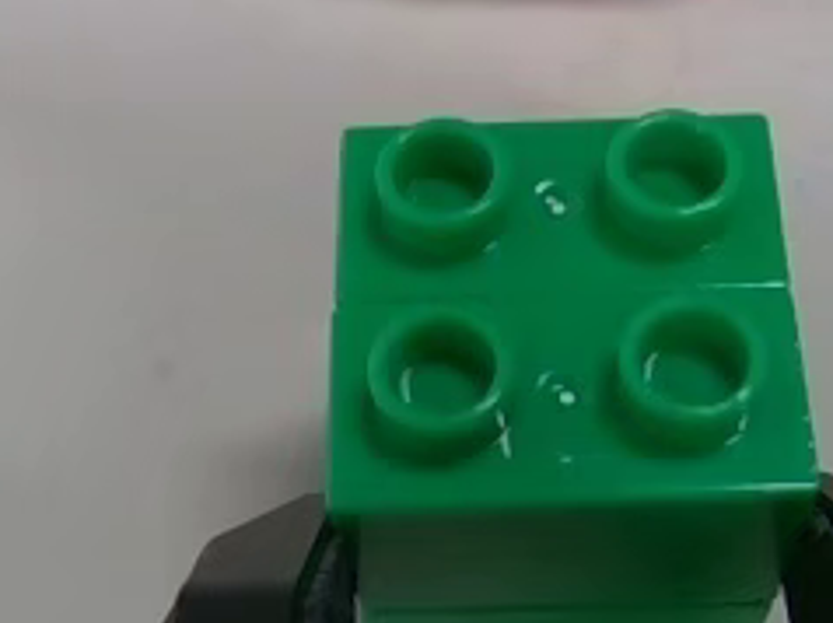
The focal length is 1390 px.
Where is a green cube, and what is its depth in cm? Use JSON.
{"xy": [572, 439], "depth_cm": 9.2}
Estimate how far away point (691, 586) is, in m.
0.104
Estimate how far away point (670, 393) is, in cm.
9.5
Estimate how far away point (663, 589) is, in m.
0.104
